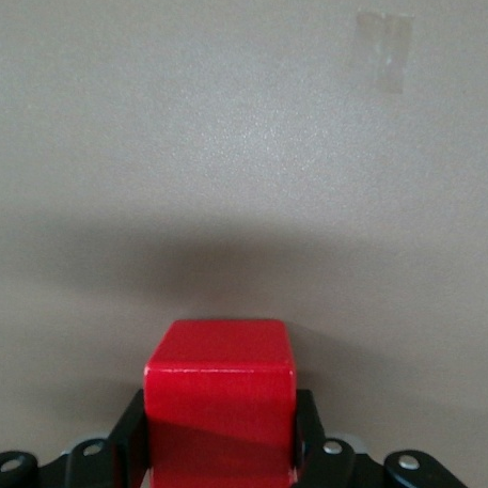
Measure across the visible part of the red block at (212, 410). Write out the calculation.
Physical size ≈ 4.8 cm
Edges: (145, 410), (294, 410)
Size in pixels = 294 − 145 = 149 px
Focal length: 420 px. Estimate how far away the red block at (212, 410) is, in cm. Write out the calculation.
Depth = focal length × physical size / size in pixels = 420 × 4.8 / 149 = 13.5 cm
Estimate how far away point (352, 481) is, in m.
0.105
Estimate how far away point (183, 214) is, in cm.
17.3
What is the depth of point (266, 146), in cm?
16.9
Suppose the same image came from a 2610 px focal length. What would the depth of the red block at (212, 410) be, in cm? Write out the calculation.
Depth = focal length × physical size / size in pixels = 2610 × 4.8 / 149 = 84.1 cm
